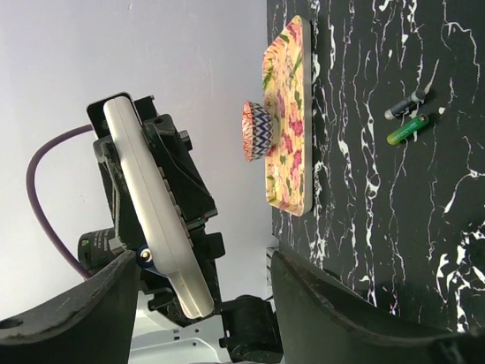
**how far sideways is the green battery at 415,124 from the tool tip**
Roughly 17.0 cm right.

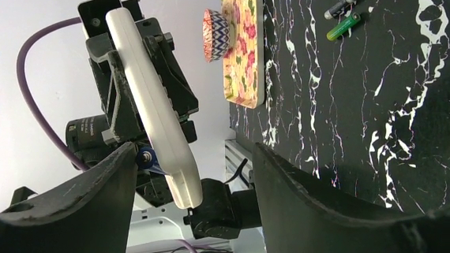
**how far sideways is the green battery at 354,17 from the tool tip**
Roughly 14.9 cm right.

